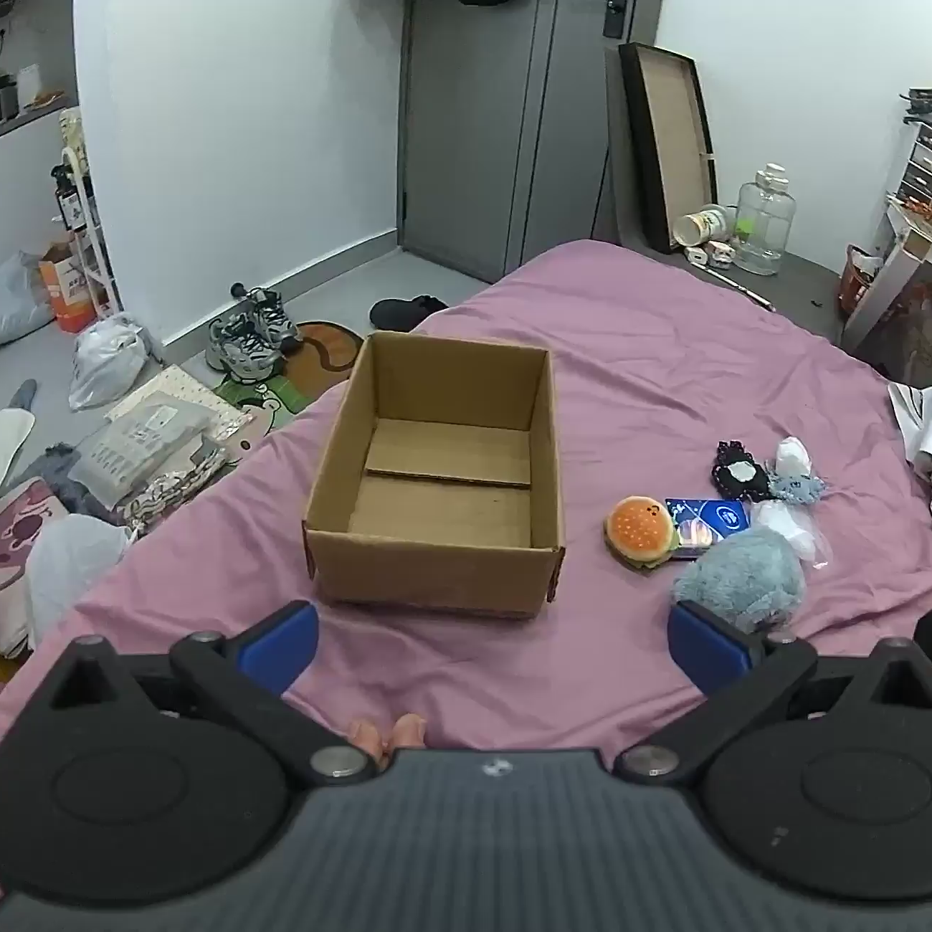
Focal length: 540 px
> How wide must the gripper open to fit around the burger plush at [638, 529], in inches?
2 in or so.
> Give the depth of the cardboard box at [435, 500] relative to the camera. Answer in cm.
Depth: 44 cm.
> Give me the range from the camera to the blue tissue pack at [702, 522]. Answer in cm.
Depth: 41 cm.
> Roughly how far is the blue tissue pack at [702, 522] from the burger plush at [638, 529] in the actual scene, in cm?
Looks like 6 cm.
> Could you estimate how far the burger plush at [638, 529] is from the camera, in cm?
I'd say 40 cm.
